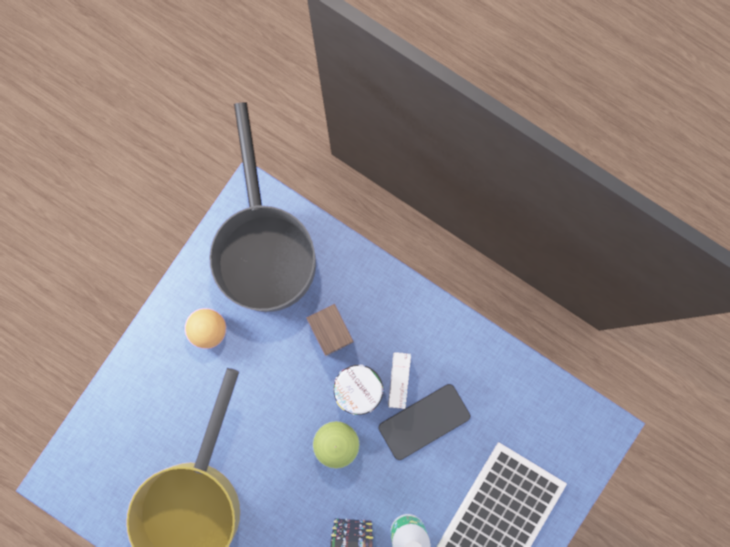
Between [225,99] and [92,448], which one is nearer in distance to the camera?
[92,448]

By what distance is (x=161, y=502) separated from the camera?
1.693m

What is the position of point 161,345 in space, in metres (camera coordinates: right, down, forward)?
(-0.342, 0.122, 1.720)

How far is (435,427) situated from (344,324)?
0.235 metres

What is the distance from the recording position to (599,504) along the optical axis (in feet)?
8.516

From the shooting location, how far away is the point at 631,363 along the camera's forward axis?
2627 mm

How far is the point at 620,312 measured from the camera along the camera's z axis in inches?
88.45

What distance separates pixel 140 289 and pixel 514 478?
1.299m

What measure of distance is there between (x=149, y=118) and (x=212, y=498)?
129.8 centimetres

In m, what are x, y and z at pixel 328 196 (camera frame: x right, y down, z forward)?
(-0.096, -0.201, 2.665)

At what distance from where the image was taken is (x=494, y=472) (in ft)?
5.538

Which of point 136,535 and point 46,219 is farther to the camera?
point 46,219

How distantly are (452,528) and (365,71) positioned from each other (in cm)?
77.1

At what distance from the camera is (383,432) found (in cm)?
169.9

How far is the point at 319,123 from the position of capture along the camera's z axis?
2.682 meters

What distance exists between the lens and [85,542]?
8.485 feet
